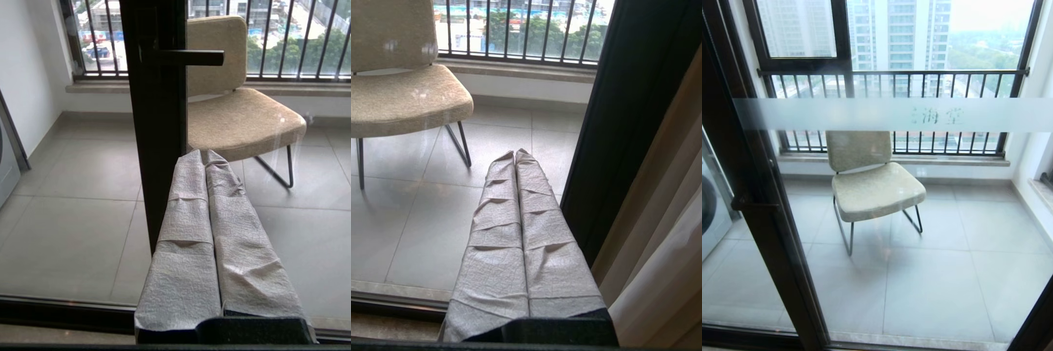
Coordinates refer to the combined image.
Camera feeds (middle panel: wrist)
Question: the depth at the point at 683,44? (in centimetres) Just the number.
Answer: 50

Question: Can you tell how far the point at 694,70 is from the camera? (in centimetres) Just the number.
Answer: 51

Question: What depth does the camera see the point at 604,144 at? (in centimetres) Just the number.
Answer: 61

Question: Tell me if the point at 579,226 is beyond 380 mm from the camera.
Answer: Yes.

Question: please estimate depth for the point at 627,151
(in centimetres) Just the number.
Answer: 62

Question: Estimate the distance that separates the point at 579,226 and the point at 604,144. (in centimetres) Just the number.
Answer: 23

